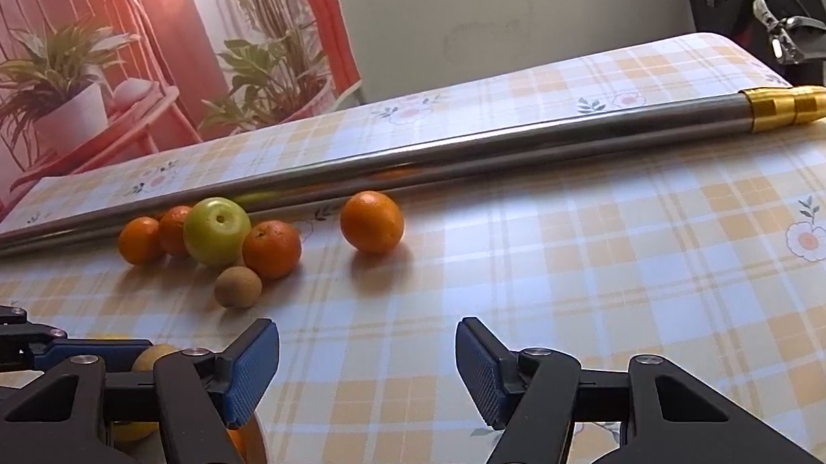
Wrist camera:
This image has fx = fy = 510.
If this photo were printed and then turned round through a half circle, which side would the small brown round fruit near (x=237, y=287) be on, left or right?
right
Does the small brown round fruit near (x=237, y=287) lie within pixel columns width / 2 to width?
no
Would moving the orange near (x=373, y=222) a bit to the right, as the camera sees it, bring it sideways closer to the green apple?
no
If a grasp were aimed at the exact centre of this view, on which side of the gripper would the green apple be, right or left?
left
